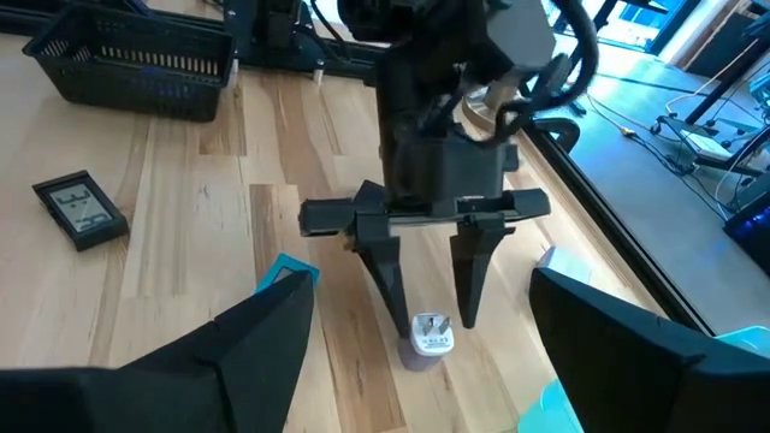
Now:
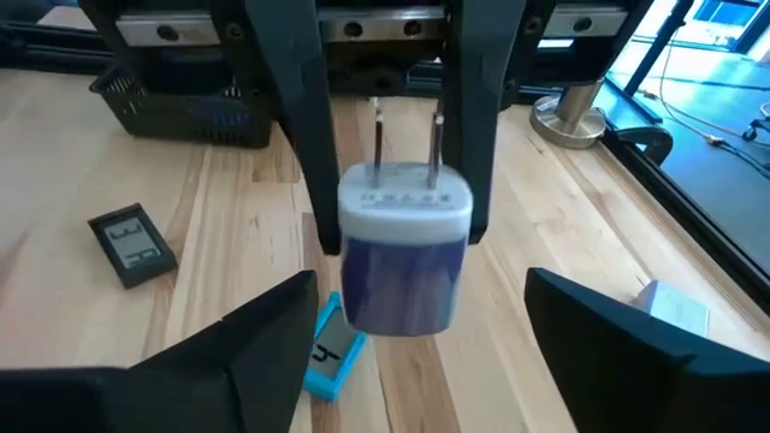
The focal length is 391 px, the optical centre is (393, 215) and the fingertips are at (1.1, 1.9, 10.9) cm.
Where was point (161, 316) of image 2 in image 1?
[115, 279]
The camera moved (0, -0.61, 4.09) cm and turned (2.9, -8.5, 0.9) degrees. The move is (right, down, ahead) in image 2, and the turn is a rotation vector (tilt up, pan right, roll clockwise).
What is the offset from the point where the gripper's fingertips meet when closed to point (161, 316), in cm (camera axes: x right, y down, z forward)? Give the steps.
In image 1: (115, 279)
Lens distortion: small
With the camera's turn undone = (115, 279) rotated by (-2.9, 8.5, -0.9) degrees = (194, 297)
Parallax in x = 194 - 161 = 33 px
Pixels from centre = 194 - 393 = -199 px
Depth = (focal length * move right - pixels from centre * move ahead) / parallax = (391 * 0 - (-199) * 4.09) / 33 = (0 - (-813.91)) / 33 = 813.91 / 33 = 24.7 cm
Right of the camera ~ -14.8 cm
Down from the camera ~ 6.5 cm
From the fingertips = (right, down, depth) - fingertips = (-14.8, 6.5, 24.7) - (1.1, 1.9, 10.9) = (-15.9, 4.6, 13.8) cm
Would closing now pinch that exact spot? no
